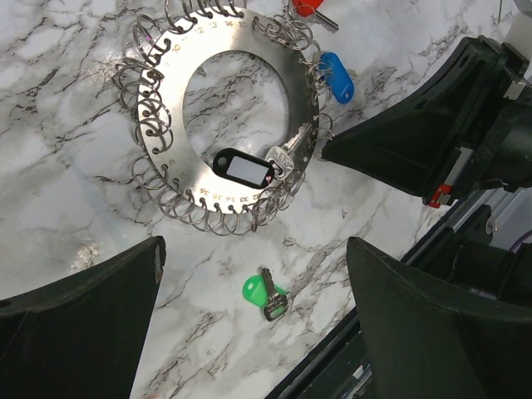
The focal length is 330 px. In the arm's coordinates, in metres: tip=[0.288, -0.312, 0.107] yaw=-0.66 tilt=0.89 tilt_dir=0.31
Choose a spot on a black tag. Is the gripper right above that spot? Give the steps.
Black tag: pixel (245, 168)
Spot straight below the gripper: (183, 212)
Error right in the image: about 0.044 m
Error up in the image: about 0.029 m
Image right, in the arm's axes = (cos(yaw), sin(yaw)) = (cos(-0.66), sin(-0.66)) = (0.790, -0.613)
Image up, in the arm's axes = (-sin(yaw), cos(yaw)) = (0.613, 0.790)
Move = error right * image right + error up * image up = 0.044 * (0.790, -0.613) + 0.029 * (0.613, 0.790) = (0.053, -0.004) m
Target = tip + move = (0.288, -0.312) + (0.053, -0.004) = (0.341, -0.316) m
Length of the move = sqrt(0.053^2 + (-0.004)^2) = 0.053 m
Lined up (within 0.02 m)? 0.053 >= 0.02, so no
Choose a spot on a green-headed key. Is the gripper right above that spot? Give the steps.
Green-headed key: pixel (263, 294)
Spot straight below the gripper: (183, 212)
Error right in the image: about 0.066 m
Error up in the image: about -0.078 m
Image right, in the arm's axes = (cos(yaw), sin(yaw)) = (cos(-0.66), sin(-0.66)) = (0.790, -0.613)
Image up, in the arm's axes = (-sin(yaw), cos(yaw)) = (0.613, 0.790)
Move = error right * image right + error up * image up = 0.066 * (0.790, -0.613) + (-0.078) * (0.613, 0.790) = (0.004, -0.102) m
Target = tip + move = (0.288, -0.312) + (0.004, -0.102) = (0.292, -0.414) m
Length of the move = sqrt(0.004^2 + (-0.102)^2) = 0.102 m
Lined up (within 0.02 m)? 0.102 >= 0.02, so no
